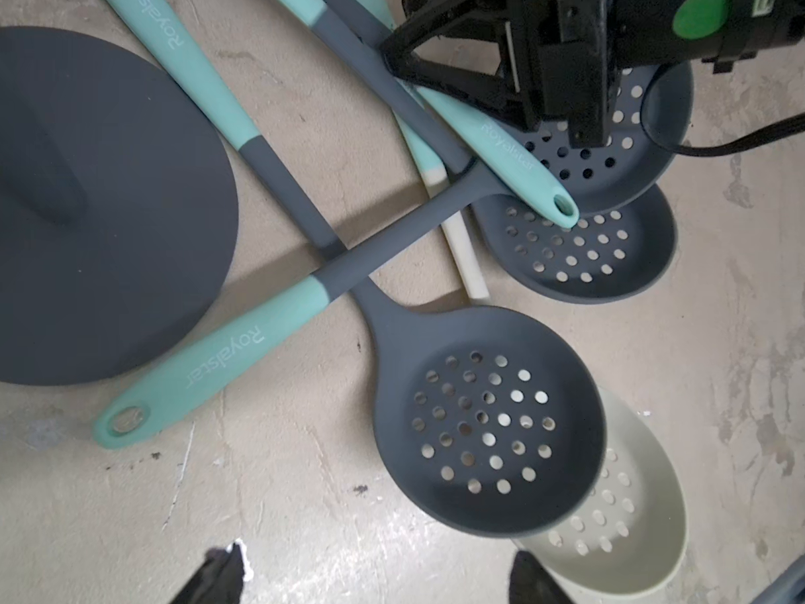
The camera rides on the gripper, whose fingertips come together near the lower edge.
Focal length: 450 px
[request] how far is the hand from the teal handle at [211, 361] at the finger tips
Reply in plain English.
[reply] Roughly 0.111 m.
